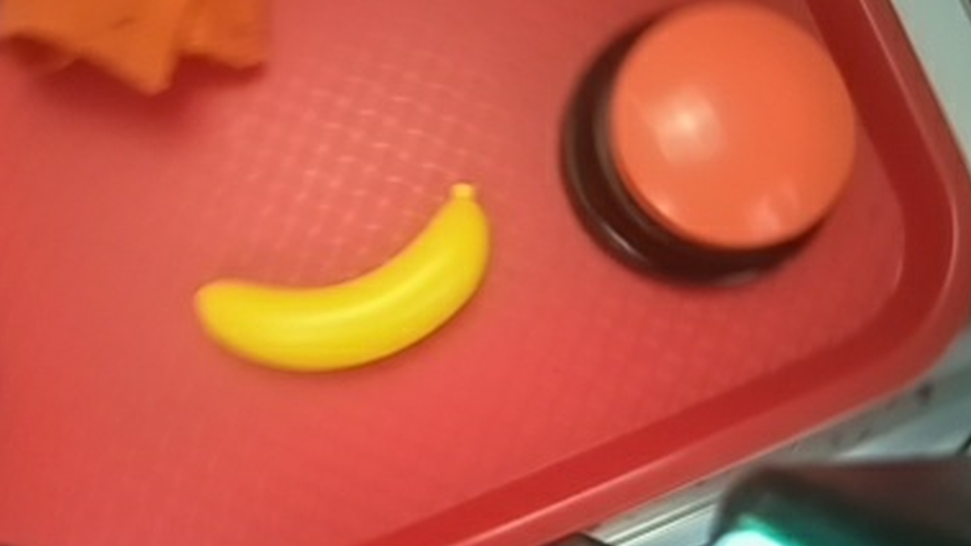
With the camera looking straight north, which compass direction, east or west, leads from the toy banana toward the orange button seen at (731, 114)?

East

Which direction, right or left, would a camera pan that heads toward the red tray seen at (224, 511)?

Left

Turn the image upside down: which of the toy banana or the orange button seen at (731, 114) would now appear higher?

The toy banana

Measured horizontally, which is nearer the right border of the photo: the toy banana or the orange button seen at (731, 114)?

The orange button

